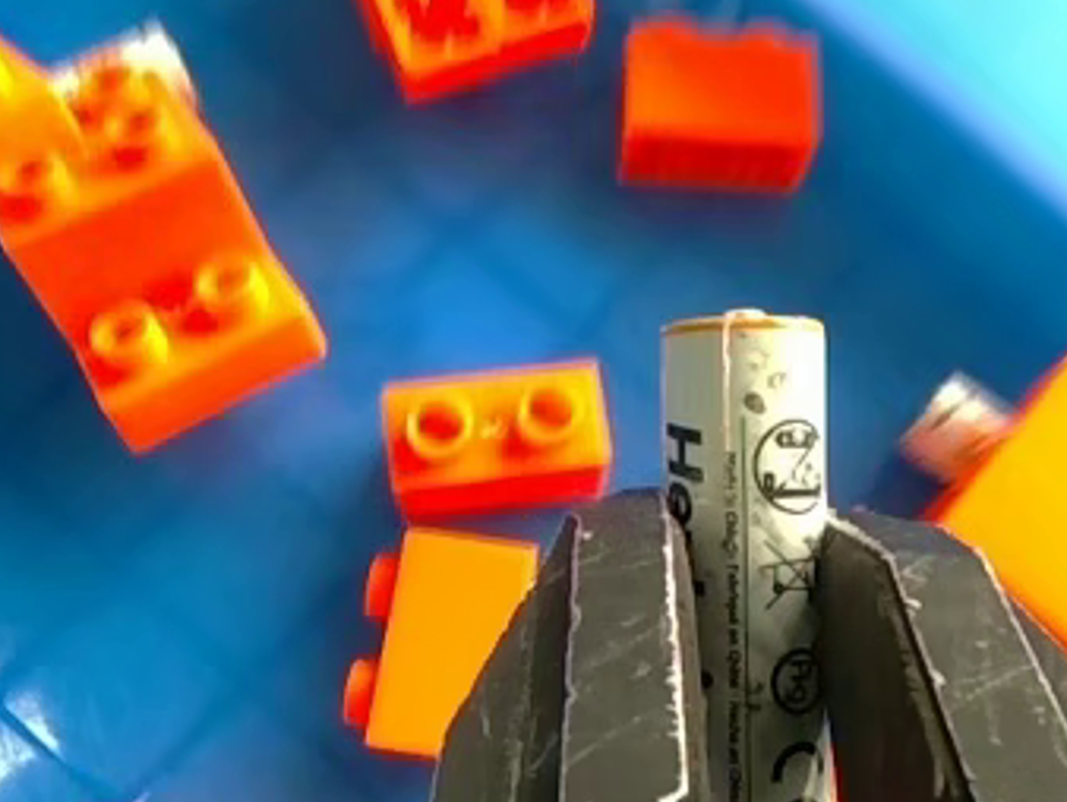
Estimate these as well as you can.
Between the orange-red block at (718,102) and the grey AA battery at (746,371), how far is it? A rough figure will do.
5 inches
